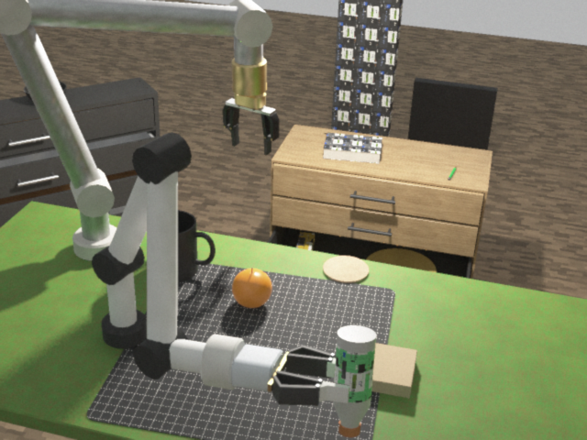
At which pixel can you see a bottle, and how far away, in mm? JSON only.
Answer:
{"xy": [354, 375], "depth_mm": 1071}

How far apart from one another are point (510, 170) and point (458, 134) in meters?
0.30

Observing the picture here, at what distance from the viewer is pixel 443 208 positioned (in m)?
2.40

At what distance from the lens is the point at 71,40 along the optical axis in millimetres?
5061

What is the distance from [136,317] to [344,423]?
408 millimetres

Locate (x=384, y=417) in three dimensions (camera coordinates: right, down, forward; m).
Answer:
(0.134, 0.291, 1.212)

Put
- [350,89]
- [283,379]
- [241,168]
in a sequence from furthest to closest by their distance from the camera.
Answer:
[241,168]
[350,89]
[283,379]

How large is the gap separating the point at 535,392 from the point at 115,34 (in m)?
4.44

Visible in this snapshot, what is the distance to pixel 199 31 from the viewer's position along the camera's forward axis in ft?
4.67

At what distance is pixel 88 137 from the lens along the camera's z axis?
2.69 meters

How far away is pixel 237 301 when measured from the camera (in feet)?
4.64

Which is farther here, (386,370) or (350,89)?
(350,89)

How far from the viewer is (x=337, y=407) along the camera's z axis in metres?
1.10

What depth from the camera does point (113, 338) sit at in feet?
4.30

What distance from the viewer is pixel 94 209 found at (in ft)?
4.90

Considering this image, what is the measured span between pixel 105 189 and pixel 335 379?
61.5 centimetres

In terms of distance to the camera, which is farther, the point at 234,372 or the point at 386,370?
the point at 386,370

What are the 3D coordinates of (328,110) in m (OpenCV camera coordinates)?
(0.182, -0.565, 4.243)
